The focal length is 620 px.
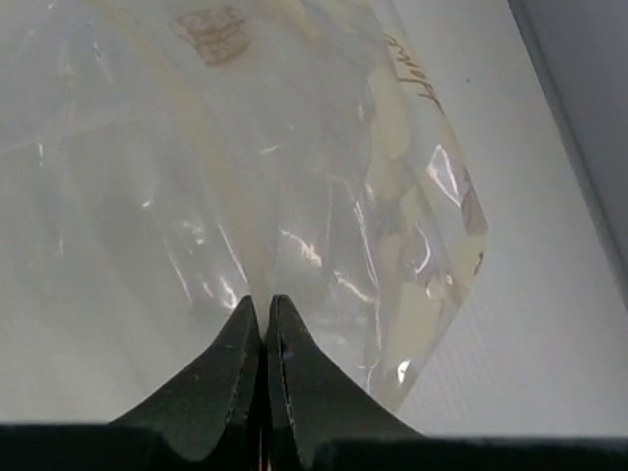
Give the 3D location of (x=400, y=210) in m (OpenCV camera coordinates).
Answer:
(0.041, -0.012, 0.302)

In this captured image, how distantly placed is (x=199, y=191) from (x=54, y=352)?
3.81 inches

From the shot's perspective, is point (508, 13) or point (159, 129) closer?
point (159, 129)

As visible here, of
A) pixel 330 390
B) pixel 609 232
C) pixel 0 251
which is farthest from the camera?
pixel 609 232

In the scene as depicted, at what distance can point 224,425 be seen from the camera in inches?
3.03

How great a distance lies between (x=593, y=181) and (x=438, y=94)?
11.6cm

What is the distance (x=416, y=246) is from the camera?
0.998 ft

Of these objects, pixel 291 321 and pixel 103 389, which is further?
pixel 103 389

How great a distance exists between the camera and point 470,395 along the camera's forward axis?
34.0 centimetres

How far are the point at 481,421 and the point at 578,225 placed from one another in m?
0.126

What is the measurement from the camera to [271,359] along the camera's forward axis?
106mm

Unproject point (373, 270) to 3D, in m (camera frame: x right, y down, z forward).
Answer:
(0.028, 0.016, 0.296)

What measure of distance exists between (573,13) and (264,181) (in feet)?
0.698

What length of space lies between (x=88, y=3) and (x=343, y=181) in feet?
0.468

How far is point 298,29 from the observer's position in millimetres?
302

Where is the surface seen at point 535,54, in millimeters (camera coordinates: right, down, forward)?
(127, -105, 362)

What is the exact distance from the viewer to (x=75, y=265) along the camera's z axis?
0.889 feet

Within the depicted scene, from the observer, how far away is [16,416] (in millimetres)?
262

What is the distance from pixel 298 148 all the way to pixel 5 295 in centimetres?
14.7

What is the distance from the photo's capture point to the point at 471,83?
345 millimetres

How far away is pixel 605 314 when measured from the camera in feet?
1.222

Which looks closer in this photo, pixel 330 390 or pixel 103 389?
pixel 330 390

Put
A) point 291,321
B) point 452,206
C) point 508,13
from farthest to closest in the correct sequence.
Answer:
1. point 508,13
2. point 452,206
3. point 291,321
